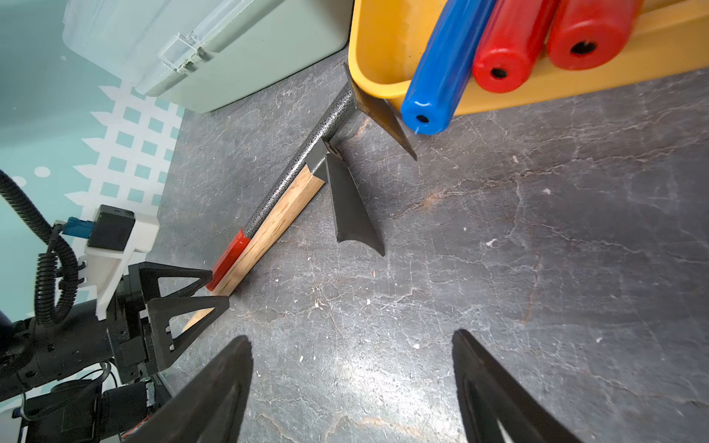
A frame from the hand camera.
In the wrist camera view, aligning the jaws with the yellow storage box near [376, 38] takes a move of 2 cm to the right and 12 cm up.
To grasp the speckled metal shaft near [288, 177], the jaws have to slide left.
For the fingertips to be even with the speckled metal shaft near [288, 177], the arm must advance 22 cm.
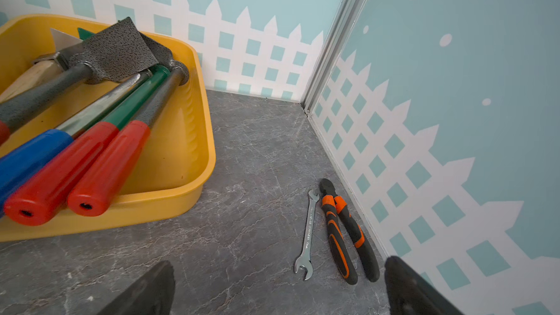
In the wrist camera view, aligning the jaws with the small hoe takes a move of 27 cm to the left and 8 cm up.
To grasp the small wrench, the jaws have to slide right.
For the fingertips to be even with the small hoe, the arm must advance 32 cm.
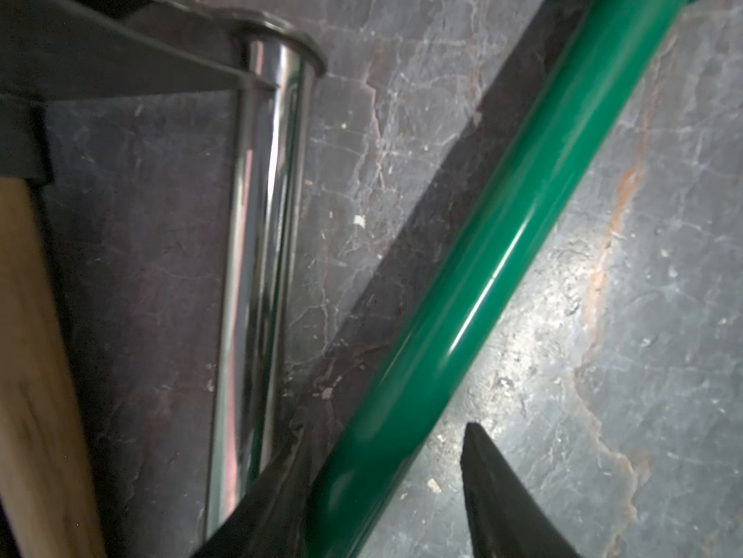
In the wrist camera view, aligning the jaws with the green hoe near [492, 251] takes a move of 3 cm to the right and 5 cm up.
